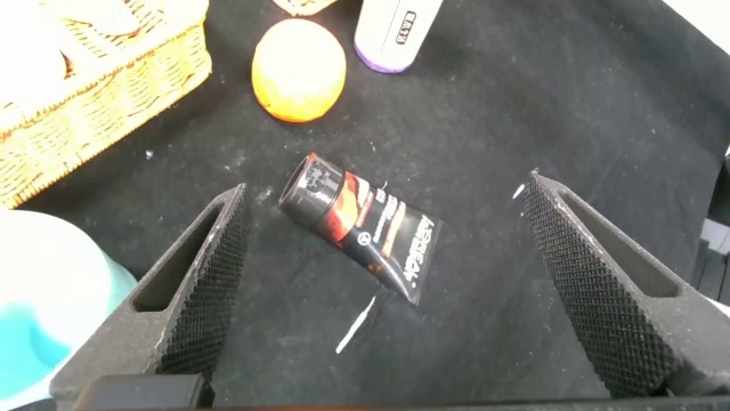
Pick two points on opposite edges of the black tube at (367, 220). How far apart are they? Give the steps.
Physical size ≈ 5.5 cm
Endpoints: (345, 253), (386, 193)
Apparent size = √((386 − 345)² + (253 − 193)²) = 73 px
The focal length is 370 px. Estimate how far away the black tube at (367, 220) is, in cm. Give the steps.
Depth = focal length × physical size ÷ apparent size = 370 × 5.5 ÷ 73 = 27.9 cm
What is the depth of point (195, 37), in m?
0.27
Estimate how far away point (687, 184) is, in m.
0.43
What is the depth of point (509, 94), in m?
0.40
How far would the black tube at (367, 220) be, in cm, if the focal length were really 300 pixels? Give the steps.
Depth = focal length × physical size ÷ apparent size = 300 × 5.5 ÷ 73 = 22.6 cm
